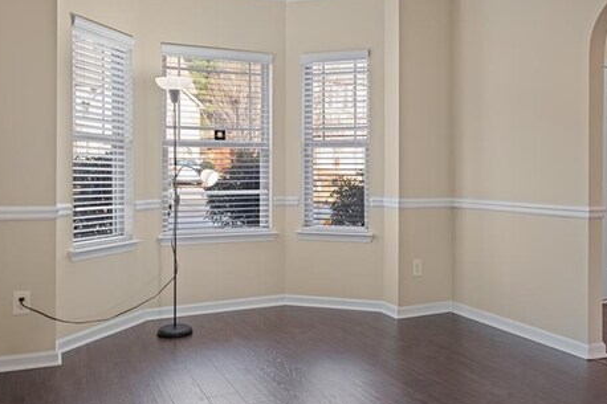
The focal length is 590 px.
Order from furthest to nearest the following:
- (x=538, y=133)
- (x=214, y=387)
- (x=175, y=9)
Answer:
(x=175, y=9) > (x=538, y=133) > (x=214, y=387)

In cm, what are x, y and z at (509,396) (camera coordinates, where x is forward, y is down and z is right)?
(308, 103, 109)

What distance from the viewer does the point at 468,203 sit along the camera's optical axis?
482 cm

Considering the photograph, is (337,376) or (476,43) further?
(476,43)

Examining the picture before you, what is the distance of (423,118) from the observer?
4.84 metres

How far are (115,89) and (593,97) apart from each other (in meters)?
3.40

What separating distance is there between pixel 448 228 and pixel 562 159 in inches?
51.2

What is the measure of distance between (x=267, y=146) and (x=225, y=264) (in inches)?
42.7

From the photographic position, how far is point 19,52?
3603 mm

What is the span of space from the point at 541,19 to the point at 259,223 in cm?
283

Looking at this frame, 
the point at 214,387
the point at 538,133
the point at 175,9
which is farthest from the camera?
the point at 175,9

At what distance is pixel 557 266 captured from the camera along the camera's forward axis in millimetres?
3973

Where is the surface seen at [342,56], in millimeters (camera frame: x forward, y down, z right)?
(5037, -1261, 339)

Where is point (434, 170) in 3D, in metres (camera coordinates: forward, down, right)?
(4.90, -0.27, 1.10)

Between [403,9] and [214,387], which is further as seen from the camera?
[403,9]

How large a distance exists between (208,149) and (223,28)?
1032mm

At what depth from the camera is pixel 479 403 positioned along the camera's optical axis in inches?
118

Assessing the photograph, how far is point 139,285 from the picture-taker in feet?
15.6

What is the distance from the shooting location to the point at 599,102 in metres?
3.73

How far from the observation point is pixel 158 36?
4.80m

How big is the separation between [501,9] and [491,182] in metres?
1.34

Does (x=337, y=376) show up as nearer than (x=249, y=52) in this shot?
Yes

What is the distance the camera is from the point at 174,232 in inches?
189
